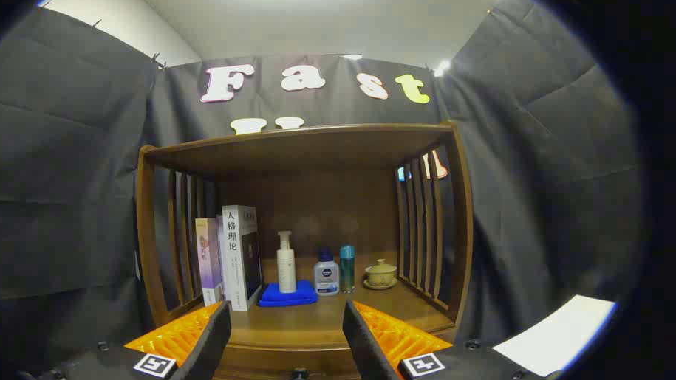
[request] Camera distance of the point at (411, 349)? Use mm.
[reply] 80 millimetres.
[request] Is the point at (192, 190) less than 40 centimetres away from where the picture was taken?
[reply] No.
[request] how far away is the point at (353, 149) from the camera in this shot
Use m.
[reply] 0.471 metres.
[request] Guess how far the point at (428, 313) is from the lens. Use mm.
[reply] 396 millimetres.
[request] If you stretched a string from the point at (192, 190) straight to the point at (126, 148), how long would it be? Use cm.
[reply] 67.6 centimetres.
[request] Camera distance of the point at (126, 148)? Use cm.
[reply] 76.3 centimetres.
